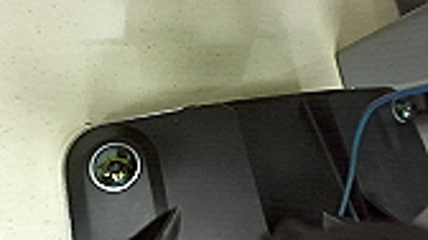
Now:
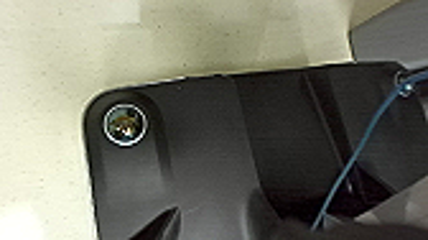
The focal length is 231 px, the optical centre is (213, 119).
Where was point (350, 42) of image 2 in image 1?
[337, 62]
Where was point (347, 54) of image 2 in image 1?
[335, 75]
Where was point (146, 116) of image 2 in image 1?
[138, 154]
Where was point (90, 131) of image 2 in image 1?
[72, 176]
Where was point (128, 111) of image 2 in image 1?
[118, 150]
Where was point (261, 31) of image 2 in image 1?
[252, 52]
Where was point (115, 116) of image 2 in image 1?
[104, 158]
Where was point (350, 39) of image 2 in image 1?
[337, 60]
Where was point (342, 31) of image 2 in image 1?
[330, 53]
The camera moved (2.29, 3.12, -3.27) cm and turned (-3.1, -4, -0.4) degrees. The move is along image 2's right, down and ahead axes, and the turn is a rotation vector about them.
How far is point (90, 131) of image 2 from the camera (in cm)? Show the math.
Match in image 1: (72, 176)
Lens distortion: small
Corrected for the turn = (72, 176) rotated by (3.1, 4, 0.4) degrees = (94, 160)
Disparity in y = 160 - 131 = 29 px
Pixels from centre = 160 - 119 = 41 px
Depth = (focal length * move down - pixels from centre * move ahead) / disparity = (231 * 3.12 - 41 * (-3.27)) / 29 = (720.72 - (-134.07)) / 29 = 854.79 / 29 = 29.5 cm
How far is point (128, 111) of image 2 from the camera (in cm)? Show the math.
Match in image 1: (118, 150)
Lens distortion: small
Corrected for the turn = (118, 150) rotated by (3.1, 4, 0.4) degrees = (137, 136)
Disparity in y = 136 - 111 = 25 px
Pixels from centre = 136 - 119 = 17 px
Depth = (focal length * move down - pixels from centre * move ahead) / disparity = (231 * 3.12 - 17 * (-3.27)) / 25 = (720.72 - (-55.59)) / 25 = 776.31 / 25 = 31.1 cm
